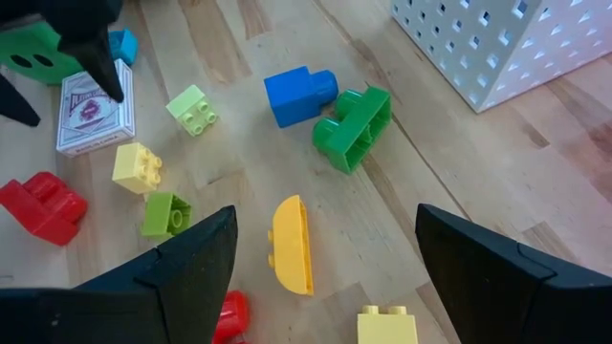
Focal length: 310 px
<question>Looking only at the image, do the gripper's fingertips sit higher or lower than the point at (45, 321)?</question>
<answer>In the image, the gripper's fingertips appear higher than the point at (45, 321).</answer>
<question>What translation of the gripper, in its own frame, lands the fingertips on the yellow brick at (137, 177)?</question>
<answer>You'd move 144 mm left, 36 mm down and 132 mm forward.</answer>
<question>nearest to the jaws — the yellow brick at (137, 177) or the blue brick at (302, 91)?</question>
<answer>The blue brick, it's closer.</answer>
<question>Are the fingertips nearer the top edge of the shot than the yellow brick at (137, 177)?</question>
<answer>No.</answer>
